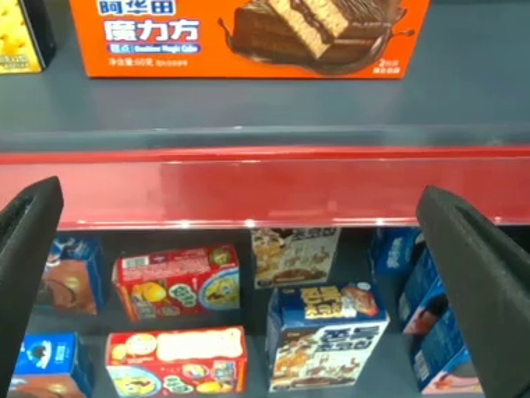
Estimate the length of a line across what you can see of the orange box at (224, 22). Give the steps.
True size ≈ 17.3 cm
Opposite edges: (76, 22), (421, 22)
Apparent size = 421 − 76 = 345 px
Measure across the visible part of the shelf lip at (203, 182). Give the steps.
True size ≈ 3.6 cm
Opposite edges: (203, 148), (204, 226)
Apparent size = √((204 − 203)² + (226 − 148)²) = 78 px
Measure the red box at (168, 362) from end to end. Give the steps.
True size ≈ 14.2 cm
Opposite edges: (106, 367), (245, 358)
Apparent size = √((245 − 106)² + (367 − 358)²) = 139 px
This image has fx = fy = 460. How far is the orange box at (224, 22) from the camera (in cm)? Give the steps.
Depth = focal length × true size ÷ apparent size = 460 × 17.3 ÷ 345 = 23.1 cm
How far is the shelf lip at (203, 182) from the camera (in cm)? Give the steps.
Depth = focal length × true size ÷ apparent size = 460 × 3.6 ÷ 78 = 21.2 cm
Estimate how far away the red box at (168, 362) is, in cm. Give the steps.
Depth = focal length × true size ÷ apparent size = 460 × 14.2 ÷ 139 = 47.0 cm
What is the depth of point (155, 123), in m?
0.23
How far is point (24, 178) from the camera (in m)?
0.22
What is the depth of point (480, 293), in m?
0.10
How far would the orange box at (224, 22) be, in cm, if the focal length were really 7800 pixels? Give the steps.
Depth = focal length × true size ÷ apparent size = 7800 × 17.3 ÷ 345 = 391.1 cm
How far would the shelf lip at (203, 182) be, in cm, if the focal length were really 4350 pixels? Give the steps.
Depth = focal length × true size ÷ apparent size = 4350 × 3.6 ÷ 78 = 200.8 cm
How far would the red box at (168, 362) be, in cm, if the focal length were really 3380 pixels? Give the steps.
Depth = focal length × true size ÷ apparent size = 3380 × 14.2 ÷ 139 = 345.3 cm
